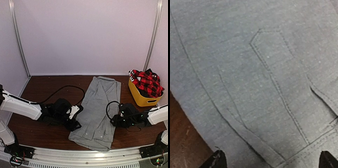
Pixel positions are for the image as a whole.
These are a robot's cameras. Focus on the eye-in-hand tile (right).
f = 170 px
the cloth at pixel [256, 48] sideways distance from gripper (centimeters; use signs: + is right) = -1.3
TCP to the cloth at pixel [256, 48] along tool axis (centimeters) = 6.4
